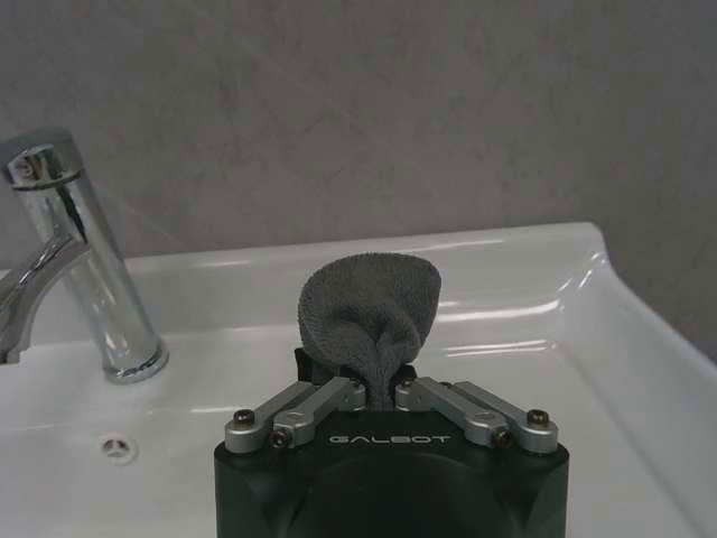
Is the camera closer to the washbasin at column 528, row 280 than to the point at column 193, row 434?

no

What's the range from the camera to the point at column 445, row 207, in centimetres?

The depth is 38.9 cm.

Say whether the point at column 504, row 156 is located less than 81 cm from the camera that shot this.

yes

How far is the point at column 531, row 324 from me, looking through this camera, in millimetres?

It's roughly 376 mm from the lens.

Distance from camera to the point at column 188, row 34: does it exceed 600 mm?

no

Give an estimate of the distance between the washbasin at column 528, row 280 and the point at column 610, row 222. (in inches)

Best guess: 4.2 in.

